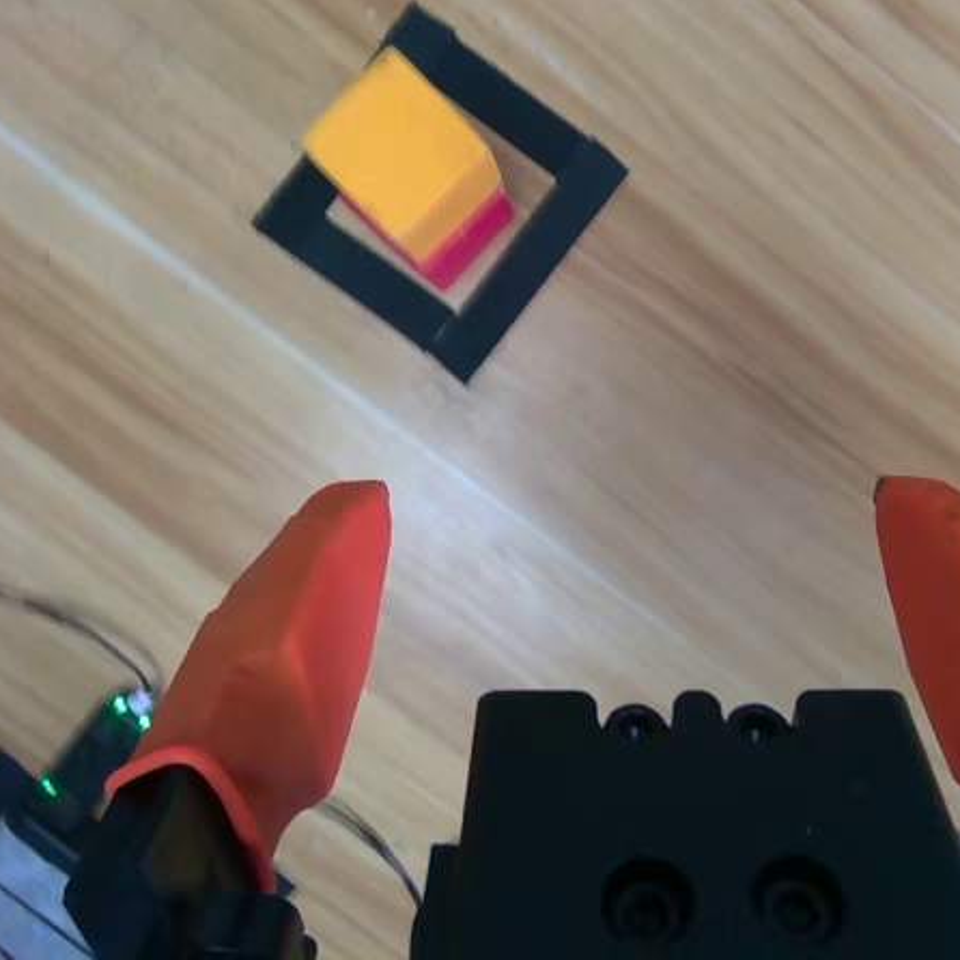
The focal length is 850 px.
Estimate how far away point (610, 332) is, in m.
0.322
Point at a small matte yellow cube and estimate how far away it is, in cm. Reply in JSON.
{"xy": [392, 143], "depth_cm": 23.8}
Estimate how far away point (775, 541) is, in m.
0.329
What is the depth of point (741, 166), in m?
0.317
